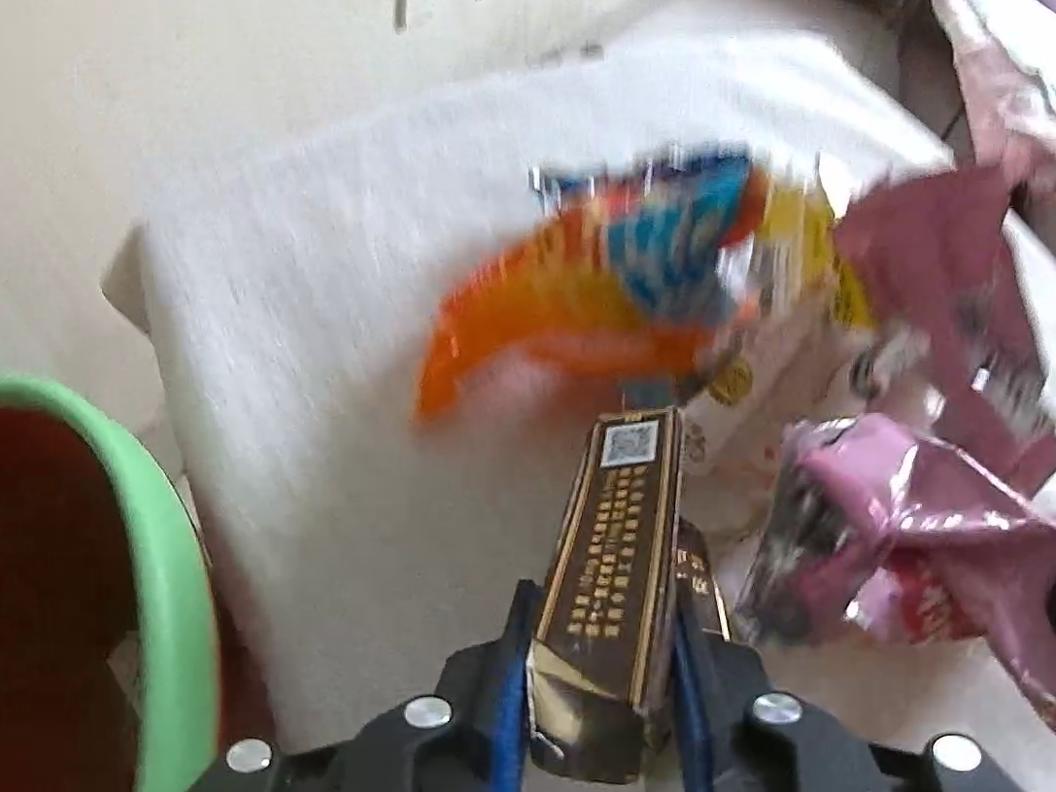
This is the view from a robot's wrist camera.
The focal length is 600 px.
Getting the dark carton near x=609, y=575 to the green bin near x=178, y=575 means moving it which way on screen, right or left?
left
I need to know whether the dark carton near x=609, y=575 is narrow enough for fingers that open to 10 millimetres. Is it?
no
